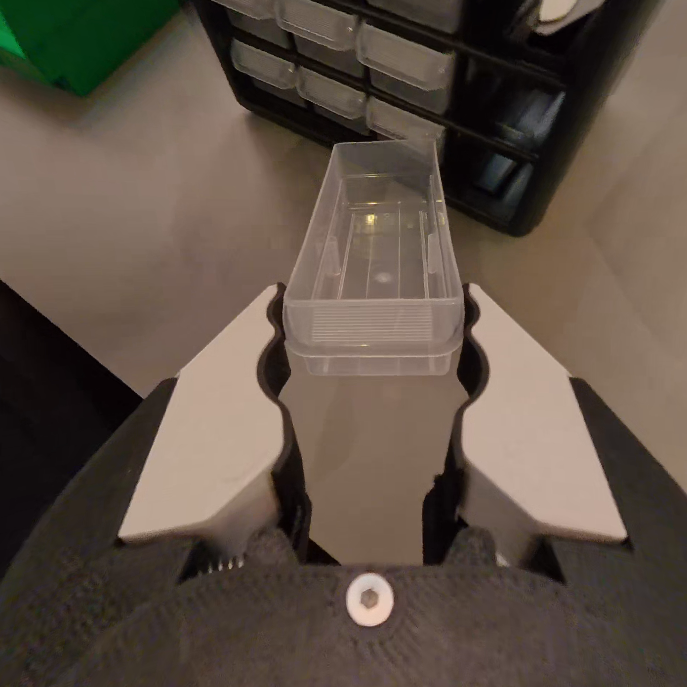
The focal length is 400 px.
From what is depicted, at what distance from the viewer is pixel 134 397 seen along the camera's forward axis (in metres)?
0.279

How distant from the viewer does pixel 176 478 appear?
2.81 inches

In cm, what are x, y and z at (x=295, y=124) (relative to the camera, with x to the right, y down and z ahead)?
(-3.7, -17.4, 31.1)

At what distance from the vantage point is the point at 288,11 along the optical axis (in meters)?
0.228

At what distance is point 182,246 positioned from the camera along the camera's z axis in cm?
30.7

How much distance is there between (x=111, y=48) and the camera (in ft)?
1.203

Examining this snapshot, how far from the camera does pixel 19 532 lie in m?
0.256

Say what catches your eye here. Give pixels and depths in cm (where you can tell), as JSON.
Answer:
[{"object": "clear plastic drawer", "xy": [375, 256]}, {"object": "table", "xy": [106, 220], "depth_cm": 32.5}, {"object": "cabinet", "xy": [419, 20], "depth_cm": 18.7}]

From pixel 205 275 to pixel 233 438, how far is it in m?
0.241

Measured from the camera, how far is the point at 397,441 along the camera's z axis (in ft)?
0.788

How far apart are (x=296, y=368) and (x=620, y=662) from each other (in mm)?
230

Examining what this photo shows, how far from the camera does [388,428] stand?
243 mm

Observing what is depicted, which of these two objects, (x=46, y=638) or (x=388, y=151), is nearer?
(x=46, y=638)

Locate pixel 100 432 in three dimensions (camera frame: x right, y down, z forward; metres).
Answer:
(-0.156, 0.056, 0.274)

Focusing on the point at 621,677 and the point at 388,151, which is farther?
the point at 388,151

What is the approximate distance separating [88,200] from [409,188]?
0.274m

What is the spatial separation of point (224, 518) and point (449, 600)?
0.117 feet
